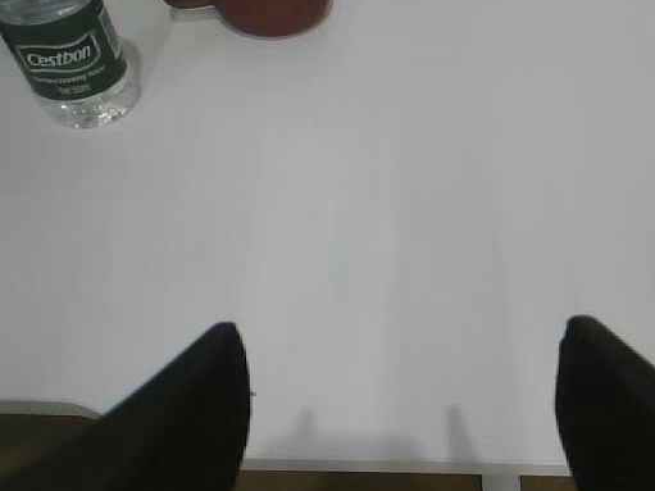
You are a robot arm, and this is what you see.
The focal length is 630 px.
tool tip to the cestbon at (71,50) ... 11.9 inches
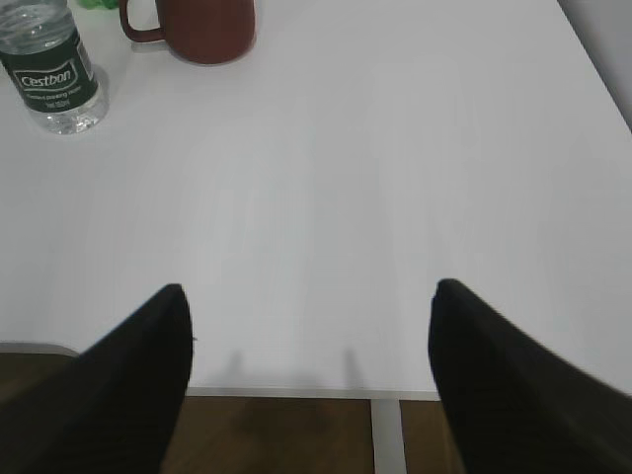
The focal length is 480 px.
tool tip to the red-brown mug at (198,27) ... 14.0 inches
